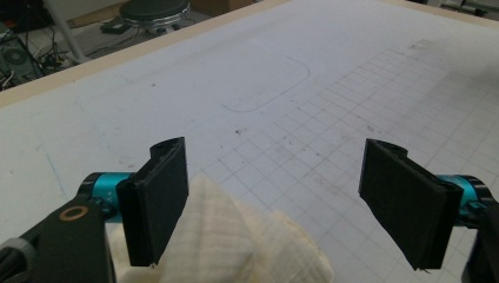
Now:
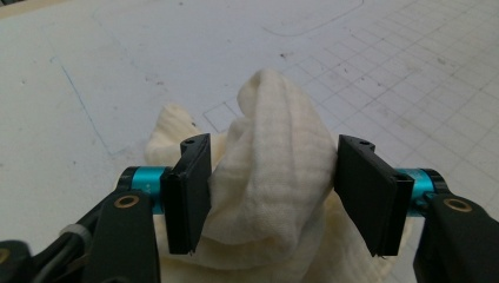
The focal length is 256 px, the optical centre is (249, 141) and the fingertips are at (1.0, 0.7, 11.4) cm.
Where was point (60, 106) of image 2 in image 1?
[43, 195]
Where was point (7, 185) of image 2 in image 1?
out of view
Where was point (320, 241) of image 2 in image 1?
out of view
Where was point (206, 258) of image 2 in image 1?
out of view
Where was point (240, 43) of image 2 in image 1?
[202, 121]
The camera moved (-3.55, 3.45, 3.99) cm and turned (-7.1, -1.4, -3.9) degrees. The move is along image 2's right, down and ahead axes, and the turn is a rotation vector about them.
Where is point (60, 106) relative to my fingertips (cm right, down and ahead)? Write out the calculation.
In image 1: (43, 195)
Lens distortion: small
Without the rotation = (43, 195) rotated by (7.1, 1.4, 3.9) degrees = (54, 149)
Parallax in y = 149 − 106 = 43 px
Pixels from centre = 149 − 141 = 8 px
Depth = (focal length × move down − pixels from centre × move ahead) ÷ parallax = (256 × 3.45 − 8 × 3.99) ÷ 43 = (883.2 − 31.92) ÷ 43 = 851.28 ÷ 43 = 19.8 cm
Right of the camera ≈ -14.8 cm
Down from the camera ≈ -2.7 cm
From the fingertips = (right, down, depth) − fingertips = (-14.8, -2.7, 19.8) − (1.0, 0.7, 11.4) = (-15.8, -3.4, 8.4) cm
If I closed now, would that point be between the fingertips? no
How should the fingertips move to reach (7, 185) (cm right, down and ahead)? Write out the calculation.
In image 1: out of view, so can't triangulate
Estimated depth ≈ 16.2 cm
Right of the camera ≈ -15.5 cm
Down from the camera ≈ 2.8 cm
From the fingertips = (right, down, depth) − fingertips = (-15.5, 2.8, 16.2) − (1.0, 0.7, 11.4) = (-16.5, 2.1, 4.8) cm
If I closed now, would that point be between the fingertips? no
